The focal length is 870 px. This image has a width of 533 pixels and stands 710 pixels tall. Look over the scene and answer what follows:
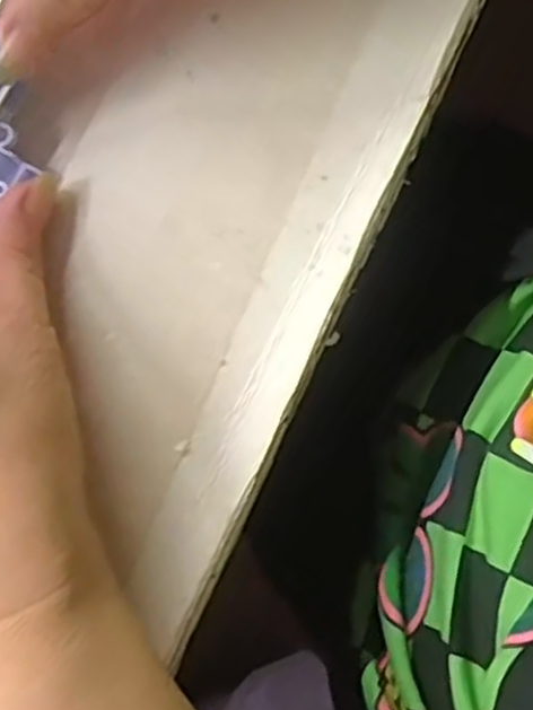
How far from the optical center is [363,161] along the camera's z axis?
0.872 ft

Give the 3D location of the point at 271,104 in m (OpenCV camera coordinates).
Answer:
(0.002, -0.076, 0.266)

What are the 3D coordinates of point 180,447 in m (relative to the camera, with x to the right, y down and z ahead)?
(-0.025, 0.027, 0.262)

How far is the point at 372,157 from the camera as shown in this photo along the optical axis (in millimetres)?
266

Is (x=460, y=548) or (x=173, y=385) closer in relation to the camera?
(x=173, y=385)

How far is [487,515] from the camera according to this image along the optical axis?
0.937ft

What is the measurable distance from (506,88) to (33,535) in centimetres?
70.3

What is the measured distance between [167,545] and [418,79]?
0.522 feet

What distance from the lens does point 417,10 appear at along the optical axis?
0.266m

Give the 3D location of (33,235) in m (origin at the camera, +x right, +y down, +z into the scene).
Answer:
(-0.066, -0.034, 0.251)

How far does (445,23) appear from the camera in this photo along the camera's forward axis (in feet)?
0.874

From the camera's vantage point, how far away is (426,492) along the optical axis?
1.064 ft

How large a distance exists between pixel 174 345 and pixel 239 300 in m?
0.024

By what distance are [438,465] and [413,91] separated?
0.138 meters

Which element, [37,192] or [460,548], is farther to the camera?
[460,548]

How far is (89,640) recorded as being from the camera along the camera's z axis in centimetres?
22.0

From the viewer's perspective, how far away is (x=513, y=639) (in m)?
0.212

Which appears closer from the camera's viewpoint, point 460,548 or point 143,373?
point 143,373

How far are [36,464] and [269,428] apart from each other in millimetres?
72

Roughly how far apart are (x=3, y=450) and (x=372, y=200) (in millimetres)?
129

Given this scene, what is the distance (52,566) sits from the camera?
0.212 metres
